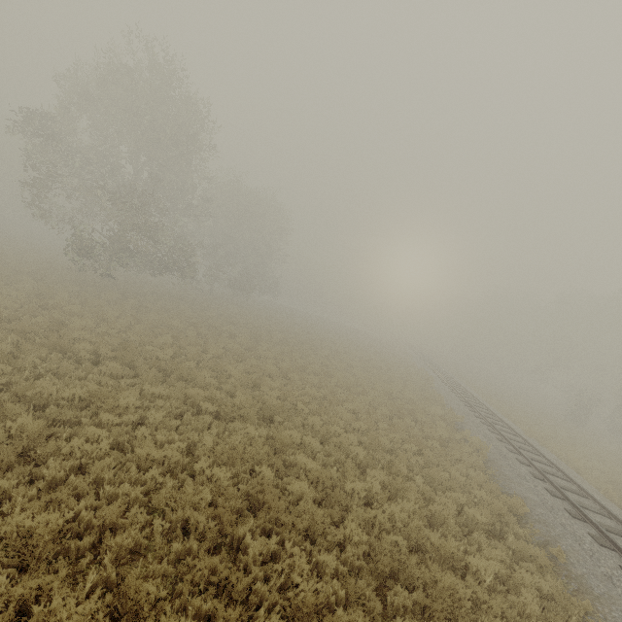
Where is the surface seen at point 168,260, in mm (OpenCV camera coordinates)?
(-12726, -4474, 27797)

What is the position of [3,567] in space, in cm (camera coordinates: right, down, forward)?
(-429, 357, 434)

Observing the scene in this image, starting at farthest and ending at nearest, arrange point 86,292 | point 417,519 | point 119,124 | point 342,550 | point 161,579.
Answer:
point 119,124, point 86,292, point 417,519, point 342,550, point 161,579

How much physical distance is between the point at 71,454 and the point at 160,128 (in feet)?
81.9

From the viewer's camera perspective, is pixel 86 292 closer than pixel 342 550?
No

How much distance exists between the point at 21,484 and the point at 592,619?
1145 cm

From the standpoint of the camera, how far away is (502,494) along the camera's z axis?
1109cm

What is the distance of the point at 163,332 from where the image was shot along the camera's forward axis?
17.0 m

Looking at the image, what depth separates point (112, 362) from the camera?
10820 millimetres

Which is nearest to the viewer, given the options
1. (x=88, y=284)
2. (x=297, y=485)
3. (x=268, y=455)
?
(x=297, y=485)

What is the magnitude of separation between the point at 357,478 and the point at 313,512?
2138mm

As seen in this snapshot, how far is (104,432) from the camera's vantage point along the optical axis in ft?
23.4

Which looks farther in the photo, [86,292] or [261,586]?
[86,292]

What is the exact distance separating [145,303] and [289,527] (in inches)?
819

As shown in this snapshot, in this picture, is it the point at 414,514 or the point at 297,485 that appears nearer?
the point at 297,485

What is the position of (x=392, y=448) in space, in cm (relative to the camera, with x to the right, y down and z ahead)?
(315, 534, 1207)

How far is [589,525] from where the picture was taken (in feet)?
32.7

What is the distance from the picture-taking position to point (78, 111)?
77.5 feet

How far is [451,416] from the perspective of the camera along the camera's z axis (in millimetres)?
19031
